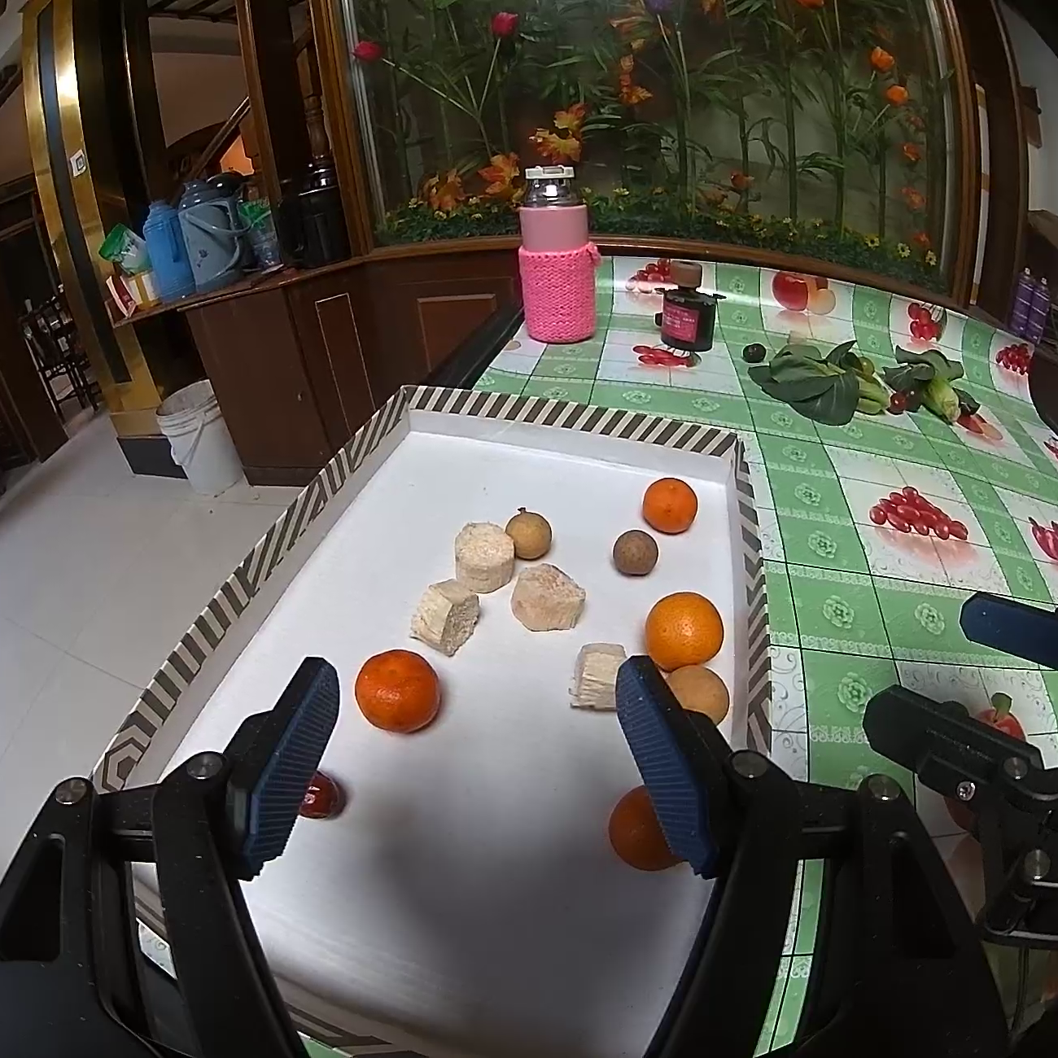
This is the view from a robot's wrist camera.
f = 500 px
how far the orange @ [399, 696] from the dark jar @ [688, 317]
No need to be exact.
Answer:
approximately 18 inches
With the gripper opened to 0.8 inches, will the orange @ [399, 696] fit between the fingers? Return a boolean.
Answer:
false
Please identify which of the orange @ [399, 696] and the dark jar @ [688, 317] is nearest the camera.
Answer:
the orange
